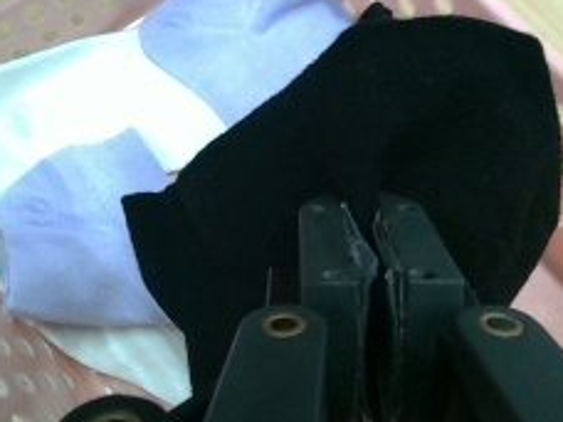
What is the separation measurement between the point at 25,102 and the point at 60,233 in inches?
2.94

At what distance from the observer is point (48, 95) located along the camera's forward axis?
259mm

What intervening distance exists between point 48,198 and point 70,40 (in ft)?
0.269

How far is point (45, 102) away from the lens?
0.258 meters

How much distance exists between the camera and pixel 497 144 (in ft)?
0.312

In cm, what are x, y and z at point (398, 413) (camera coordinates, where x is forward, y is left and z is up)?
(7.9, -1.7, -3.0)

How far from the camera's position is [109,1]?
25.9 centimetres

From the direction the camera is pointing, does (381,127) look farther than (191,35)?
No

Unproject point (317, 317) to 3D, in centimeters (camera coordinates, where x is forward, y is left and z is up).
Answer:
(7.3, -0.5, -1.4)

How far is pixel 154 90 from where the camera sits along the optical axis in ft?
0.861

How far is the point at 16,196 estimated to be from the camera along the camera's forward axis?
233 mm

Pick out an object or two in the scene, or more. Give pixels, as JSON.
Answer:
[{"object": "limp black knit sock", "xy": [381, 146]}]

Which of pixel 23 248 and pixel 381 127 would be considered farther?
pixel 23 248

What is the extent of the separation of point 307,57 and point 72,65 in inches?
4.48

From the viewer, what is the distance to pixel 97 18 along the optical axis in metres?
0.263

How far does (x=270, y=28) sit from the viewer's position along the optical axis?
26.3cm

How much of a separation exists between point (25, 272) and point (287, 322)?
0.163 meters

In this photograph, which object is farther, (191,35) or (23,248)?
(191,35)
